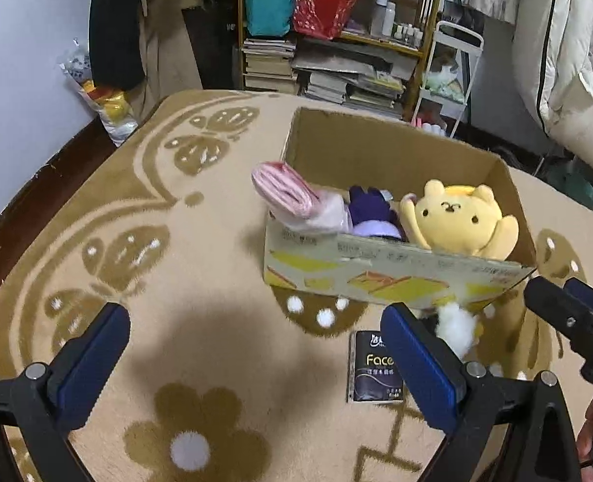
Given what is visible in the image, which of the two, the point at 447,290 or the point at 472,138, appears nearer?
the point at 447,290

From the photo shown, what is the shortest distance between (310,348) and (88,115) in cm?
128.1

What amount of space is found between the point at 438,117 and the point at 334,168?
1.12 m

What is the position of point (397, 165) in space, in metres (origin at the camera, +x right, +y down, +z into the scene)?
(0.115, -0.082, 0.320)

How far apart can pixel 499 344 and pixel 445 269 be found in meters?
0.16

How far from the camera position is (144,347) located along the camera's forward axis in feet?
0.78

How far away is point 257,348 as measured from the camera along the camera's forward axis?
25.6cm

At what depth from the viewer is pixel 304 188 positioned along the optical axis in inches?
6.53

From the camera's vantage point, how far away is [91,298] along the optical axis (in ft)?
0.86

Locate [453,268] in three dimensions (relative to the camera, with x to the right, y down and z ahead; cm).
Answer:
(12.6, 2.4, 21.8)

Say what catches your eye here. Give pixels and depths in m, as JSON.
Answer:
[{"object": "pink packet", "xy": [289, 193], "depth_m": 0.163}, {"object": "plastic bag", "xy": [103, 105], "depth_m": 0.866}, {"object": "yellow bear plush", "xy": [463, 217], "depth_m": 0.227}, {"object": "white fluffy plush", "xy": [456, 328], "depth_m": 0.237}, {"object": "cardboard box", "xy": [382, 271], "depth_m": 0.236}, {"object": "purple plush", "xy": [373, 213], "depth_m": 0.290}]

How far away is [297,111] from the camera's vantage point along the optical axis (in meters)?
0.27

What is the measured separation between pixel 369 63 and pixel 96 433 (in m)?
1.27

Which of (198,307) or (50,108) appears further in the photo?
(50,108)

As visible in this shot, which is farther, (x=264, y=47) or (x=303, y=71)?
(x=303, y=71)

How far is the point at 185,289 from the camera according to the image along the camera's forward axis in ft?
0.91

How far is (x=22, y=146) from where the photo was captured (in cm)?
69.3

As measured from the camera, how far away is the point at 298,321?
276 millimetres
